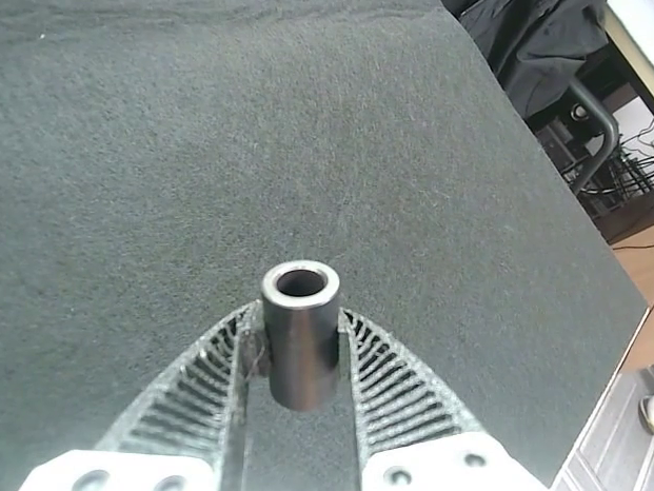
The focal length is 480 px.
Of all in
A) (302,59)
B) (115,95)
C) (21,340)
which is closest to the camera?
(21,340)

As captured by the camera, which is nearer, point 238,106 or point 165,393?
point 165,393

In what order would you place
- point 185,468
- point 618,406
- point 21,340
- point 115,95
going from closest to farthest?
point 185,468, point 21,340, point 115,95, point 618,406

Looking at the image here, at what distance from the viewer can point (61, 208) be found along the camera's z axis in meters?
0.17

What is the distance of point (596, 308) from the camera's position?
334 millimetres

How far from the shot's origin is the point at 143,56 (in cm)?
21.8

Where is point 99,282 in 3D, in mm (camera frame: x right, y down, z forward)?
(-80, 13, 169)

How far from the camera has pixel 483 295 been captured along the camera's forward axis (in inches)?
10.86

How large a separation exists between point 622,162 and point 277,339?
2167 mm

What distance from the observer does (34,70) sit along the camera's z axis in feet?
0.61

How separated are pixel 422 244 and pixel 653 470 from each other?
1.85 meters

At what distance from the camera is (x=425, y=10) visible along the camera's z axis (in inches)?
15.05

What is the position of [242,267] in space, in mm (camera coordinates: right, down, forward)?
(-36, 9, 201)

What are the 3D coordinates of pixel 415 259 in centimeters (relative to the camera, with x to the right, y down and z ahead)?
(4.8, 0.8, 25.8)

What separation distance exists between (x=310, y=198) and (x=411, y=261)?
0.07 meters

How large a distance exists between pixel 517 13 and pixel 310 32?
57.6 centimetres

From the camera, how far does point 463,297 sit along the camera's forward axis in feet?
0.87

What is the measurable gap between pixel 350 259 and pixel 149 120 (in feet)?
0.36

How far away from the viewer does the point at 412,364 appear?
104 millimetres

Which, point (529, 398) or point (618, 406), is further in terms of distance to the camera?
point (618, 406)

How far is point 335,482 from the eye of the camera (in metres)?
0.18

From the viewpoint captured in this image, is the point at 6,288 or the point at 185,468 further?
the point at 6,288

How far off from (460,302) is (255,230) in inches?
4.83
